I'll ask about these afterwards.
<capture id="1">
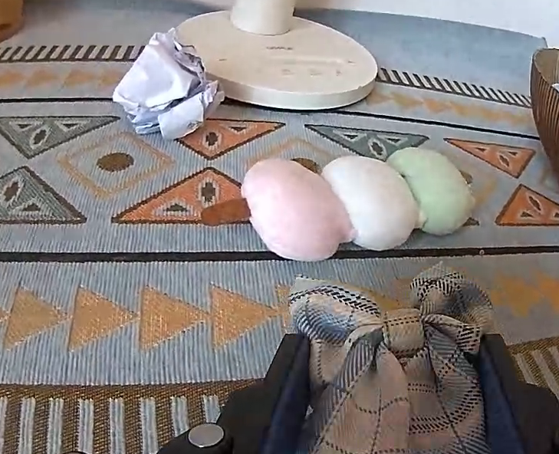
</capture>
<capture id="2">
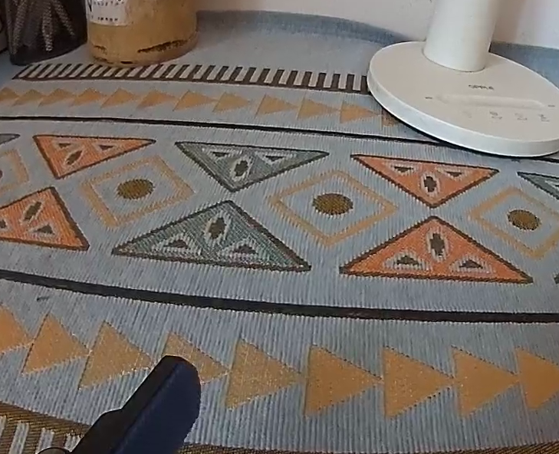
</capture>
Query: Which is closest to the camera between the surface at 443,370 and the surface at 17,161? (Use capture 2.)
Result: the surface at 443,370
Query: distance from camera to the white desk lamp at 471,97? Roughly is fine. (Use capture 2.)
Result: 11 inches
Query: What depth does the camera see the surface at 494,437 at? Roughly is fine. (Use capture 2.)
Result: 5 inches
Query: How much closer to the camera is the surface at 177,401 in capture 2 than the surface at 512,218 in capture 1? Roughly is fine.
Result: 6 inches
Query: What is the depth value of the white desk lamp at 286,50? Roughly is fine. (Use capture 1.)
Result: 13 inches
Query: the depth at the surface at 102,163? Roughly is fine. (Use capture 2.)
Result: 10 inches
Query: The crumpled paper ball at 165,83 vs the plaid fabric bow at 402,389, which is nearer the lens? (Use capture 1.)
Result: the plaid fabric bow
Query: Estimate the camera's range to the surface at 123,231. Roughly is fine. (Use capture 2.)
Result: 8 inches
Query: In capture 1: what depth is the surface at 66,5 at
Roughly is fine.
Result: 14 inches
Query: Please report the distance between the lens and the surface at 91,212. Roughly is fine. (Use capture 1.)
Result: 8 inches
